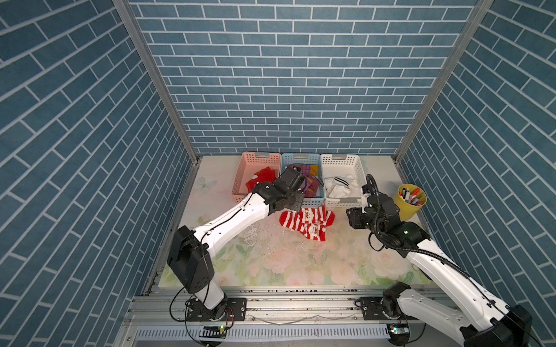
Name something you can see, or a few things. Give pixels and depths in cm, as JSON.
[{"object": "white sock front", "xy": [347, 180], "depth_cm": 107.3}, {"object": "white sock black stripes", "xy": [341, 188], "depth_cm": 100.5}, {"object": "yellow pen cup", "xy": [410, 198], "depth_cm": 92.4}]
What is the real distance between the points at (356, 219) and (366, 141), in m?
0.626
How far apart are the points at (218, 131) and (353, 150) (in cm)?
76.2
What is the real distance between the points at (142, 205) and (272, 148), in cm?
67.4
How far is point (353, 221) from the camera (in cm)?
70.2
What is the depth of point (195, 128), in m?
1.117
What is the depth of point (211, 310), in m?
0.626
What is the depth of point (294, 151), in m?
1.236
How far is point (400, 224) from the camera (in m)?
0.578
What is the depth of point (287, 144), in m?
1.202
